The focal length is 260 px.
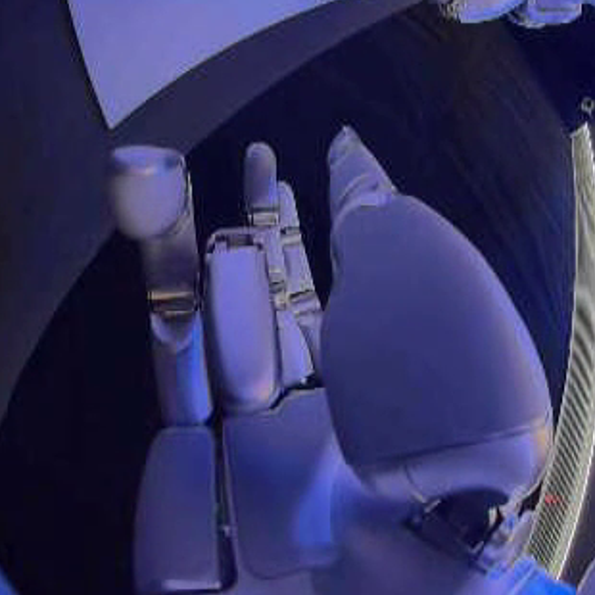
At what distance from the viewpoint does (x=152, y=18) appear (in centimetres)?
11.9

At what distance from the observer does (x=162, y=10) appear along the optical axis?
11.9 cm

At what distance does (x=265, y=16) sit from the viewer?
0.197 metres

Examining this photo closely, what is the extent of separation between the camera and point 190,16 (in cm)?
14.1

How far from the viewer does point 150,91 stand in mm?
171

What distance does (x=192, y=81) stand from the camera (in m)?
0.199

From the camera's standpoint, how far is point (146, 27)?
12.1 centimetres

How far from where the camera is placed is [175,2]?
12.2 centimetres

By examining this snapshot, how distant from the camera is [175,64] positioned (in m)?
0.169

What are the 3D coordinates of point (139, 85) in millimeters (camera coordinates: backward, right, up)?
(-157, -132, 122)
